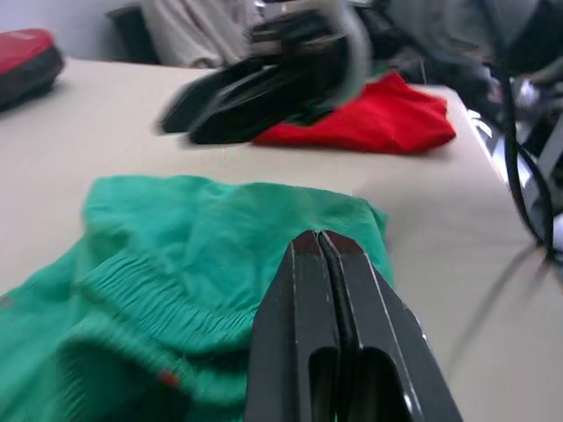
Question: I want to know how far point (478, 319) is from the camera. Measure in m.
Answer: 0.20

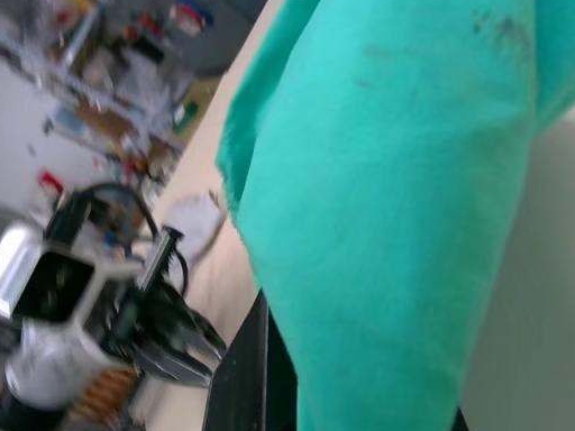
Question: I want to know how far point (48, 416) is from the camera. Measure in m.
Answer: 0.35

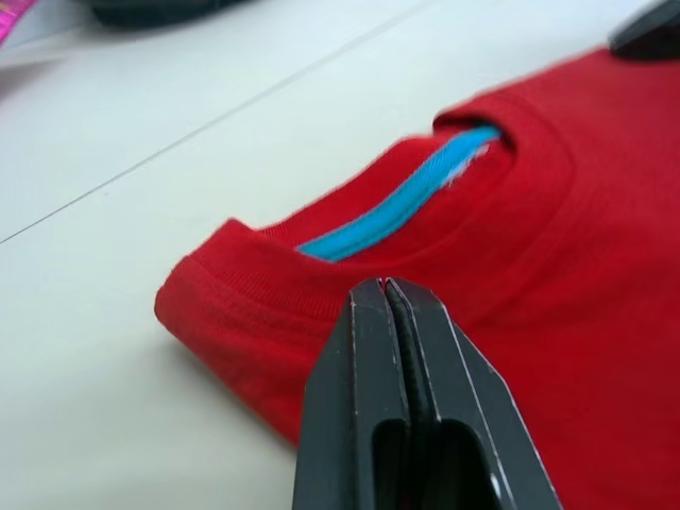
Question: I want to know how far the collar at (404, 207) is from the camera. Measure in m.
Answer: 0.13

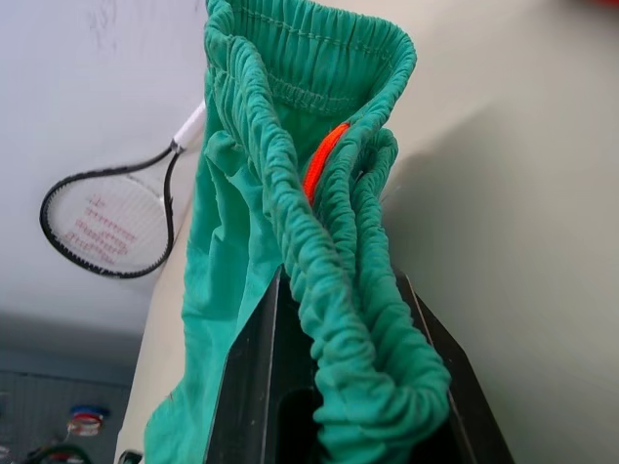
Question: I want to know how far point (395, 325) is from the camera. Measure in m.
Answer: 0.06

